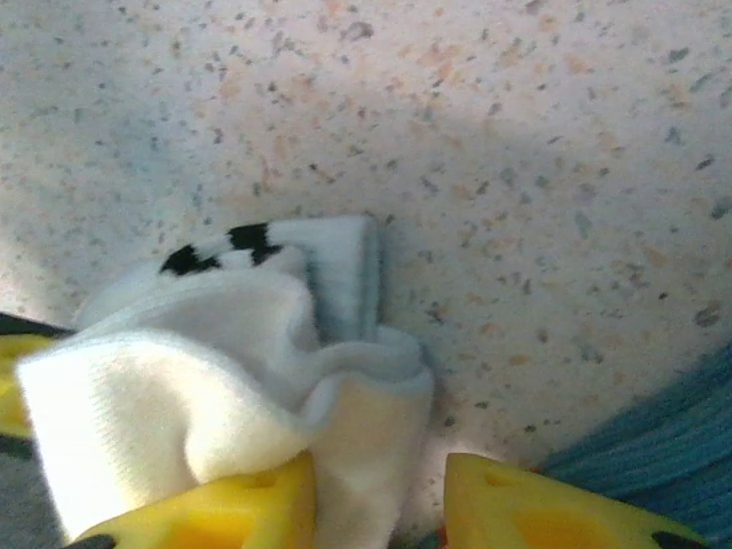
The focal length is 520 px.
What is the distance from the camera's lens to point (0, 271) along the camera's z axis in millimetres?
197

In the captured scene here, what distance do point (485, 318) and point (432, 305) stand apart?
0.037 ft

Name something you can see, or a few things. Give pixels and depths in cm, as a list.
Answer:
- white sock [210, 388]: 7.3 cm

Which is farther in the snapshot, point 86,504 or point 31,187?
point 31,187

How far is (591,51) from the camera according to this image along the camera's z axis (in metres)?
0.083

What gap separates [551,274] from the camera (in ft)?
0.300

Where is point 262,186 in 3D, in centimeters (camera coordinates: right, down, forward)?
(-2.4, -2.1, 12.3)

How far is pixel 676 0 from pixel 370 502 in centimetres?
9.5

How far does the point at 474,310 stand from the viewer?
100 mm

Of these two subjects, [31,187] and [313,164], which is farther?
[31,187]

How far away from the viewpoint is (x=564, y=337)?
0.092m

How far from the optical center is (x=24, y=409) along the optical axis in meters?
0.096

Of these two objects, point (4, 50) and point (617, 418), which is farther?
point (4, 50)

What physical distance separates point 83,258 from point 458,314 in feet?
0.416

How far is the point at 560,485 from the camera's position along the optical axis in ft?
0.244

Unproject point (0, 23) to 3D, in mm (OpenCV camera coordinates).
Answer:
(-118, -81, 170)

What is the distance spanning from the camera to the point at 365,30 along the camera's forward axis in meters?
0.103
